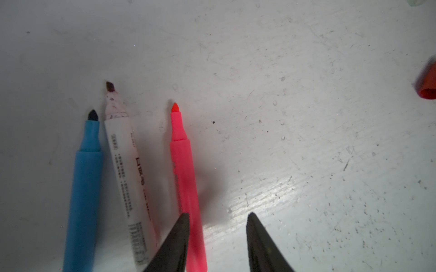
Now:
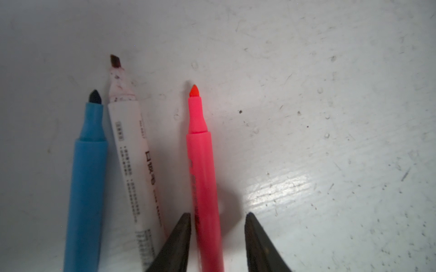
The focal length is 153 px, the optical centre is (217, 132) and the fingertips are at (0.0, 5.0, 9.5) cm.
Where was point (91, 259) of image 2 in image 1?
[88, 259]
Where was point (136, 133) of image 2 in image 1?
[128, 143]
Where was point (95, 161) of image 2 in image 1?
[92, 168]
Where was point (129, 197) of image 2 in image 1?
[122, 196]
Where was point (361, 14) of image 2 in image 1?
[300, 46]
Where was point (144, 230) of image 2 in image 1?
[135, 223]
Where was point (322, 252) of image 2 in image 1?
[288, 234]
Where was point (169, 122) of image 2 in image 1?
[155, 133]
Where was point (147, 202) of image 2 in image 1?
[138, 199]
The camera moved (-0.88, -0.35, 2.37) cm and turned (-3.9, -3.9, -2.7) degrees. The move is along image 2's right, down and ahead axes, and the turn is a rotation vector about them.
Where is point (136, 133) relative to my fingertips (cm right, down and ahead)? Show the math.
In image 1: (128, 143)
Lens distortion: small
Without the rotation = (128, 143) rotated by (3.9, 3.9, 2.7) degrees = (141, 129)
Parallax in x = 141 - 136 = 5 px, too small to triangulate
Estimated depth ≈ 8.3 cm
Right of the camera = (x - centre x) × depth / focal length = (136 - 217) × 8.3 / 153 = -4.4 cm
Down from the camera = (y - centre y) × depth / focal length = (133 - 132) × 8.3 / 153 = 0.1 cm
Offset = (right, down, depth) - fingertips = (-4.4, 0.1, 8.3) - (0.0, 5.0, 9.5) = (-4.4, -4.9, -1.2) cm
Would the fingertips close on that exact spot? no
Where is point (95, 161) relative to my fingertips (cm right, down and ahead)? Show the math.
In image 1: (92, 168)
Lens distortion: small
Without the rotation = (92, 168) rotated by (3.9, 3.9, 2.7) degrees = (109, 150)
Parallax in x = 109 - 95 = 14 px
Pixels from centre = 109 - 217 = -108 px
Depth = (focal length × move right - pixels from centre × move ahead) / parallax = (153 × (-0.88) - (-108) × 2.37) / 14 = (-134.64 - (-255.96)) / 14 = 121.32 / 14 = 8.7 cm
Right of the camera = (x - centre x) × depth / focal length = (95 - 217) × 8.7 / 153 = -6.9 cm
Down from the camera = (y - centre y) × depth / focal length = (161 - 132) × 8.7 / 153 = 1.6 cm
Offset = (right, down, depth) - fingertips = (-6.9, 1.6, 8.7) - (0.0, 5.0, 9.5) = (-6.9, -3.4, -0.8) cm
Would the fingertips close on that exact spot? no
